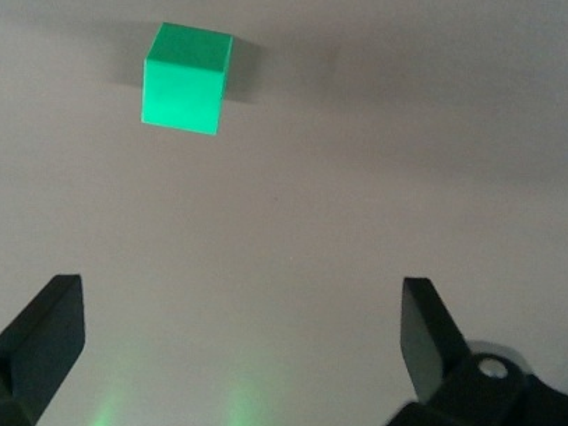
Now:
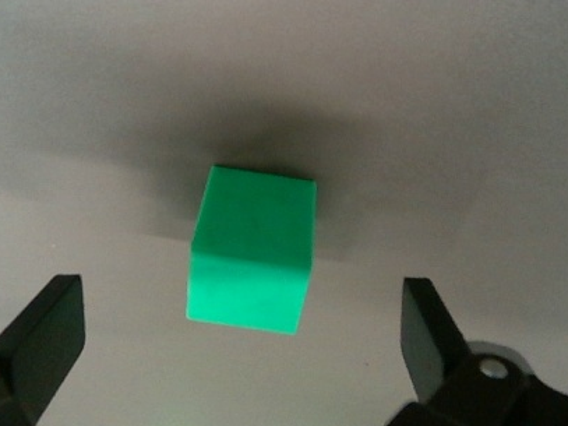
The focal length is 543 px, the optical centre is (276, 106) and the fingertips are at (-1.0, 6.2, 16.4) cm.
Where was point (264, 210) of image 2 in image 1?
[197, 49]
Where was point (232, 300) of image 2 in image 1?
[175, 106]
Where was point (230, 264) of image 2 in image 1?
[171, 69]
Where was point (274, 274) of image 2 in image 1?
[199, 75]
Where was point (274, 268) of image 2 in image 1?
[199, 70]
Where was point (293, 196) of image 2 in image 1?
[216, 41]
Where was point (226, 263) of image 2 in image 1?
[168, 68]
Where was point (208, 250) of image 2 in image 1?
[157, 59]
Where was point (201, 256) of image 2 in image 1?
[152, 62]
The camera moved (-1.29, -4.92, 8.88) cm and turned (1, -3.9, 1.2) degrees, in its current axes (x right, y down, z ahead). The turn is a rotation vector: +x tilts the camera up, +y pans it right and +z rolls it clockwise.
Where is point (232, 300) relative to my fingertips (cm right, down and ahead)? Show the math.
Same point in image 1: (175, 106)
Lens distortion: small
Corrected for the turn = (175, 106) rotated by (-1, 3.9, -1.2) degrees = (213, 117)
Parallax in y = 117 - 300 = -183 px
Pixels from centre = 117 - 106 = 11 px
Depth = (focal length * move down - pixels from centre * move ahead) / parallax = (543 * (-4.92) - 11 * 8.88) / (-183) = (-2671.56 - 97.68) / (-183) = -2769.24 / (-183) = 15.1 cm
Right of the camera = (x - centre x) * depth / focal length = (232 - 276) * 15.1 / 543 = -1.2 cm
Down from the camera = (y - centre y) * depth / focal length = (300 - 106) * 15.1 / 543 = 5.4 cm
From the fingertips = (right, down, depth) - fingertips = (-1.2, 5.4, 15.1) - (-1.0, 6.2, 16.4) = (-0.2, -0.8, -1.3) cm
Between the fingers? yes
